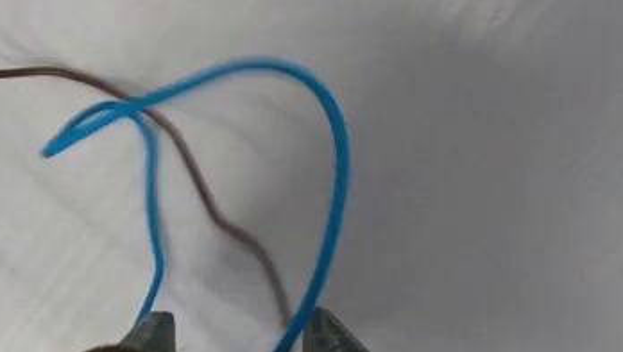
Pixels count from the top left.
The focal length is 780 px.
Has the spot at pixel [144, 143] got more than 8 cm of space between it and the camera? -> Yes
